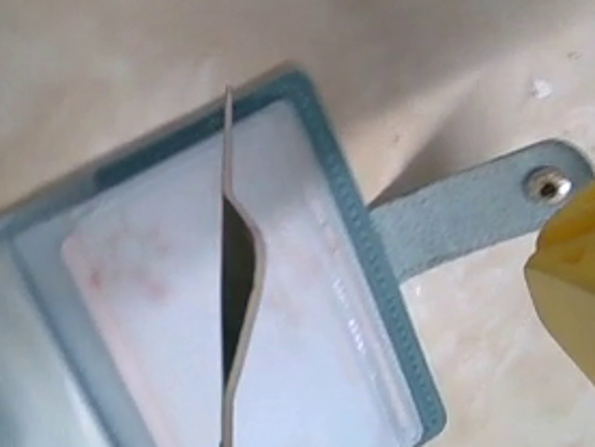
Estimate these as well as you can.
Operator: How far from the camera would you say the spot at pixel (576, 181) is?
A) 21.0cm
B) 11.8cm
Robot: A
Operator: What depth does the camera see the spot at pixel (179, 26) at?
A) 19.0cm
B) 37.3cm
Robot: A
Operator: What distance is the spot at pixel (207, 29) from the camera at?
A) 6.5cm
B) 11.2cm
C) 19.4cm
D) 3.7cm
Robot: C
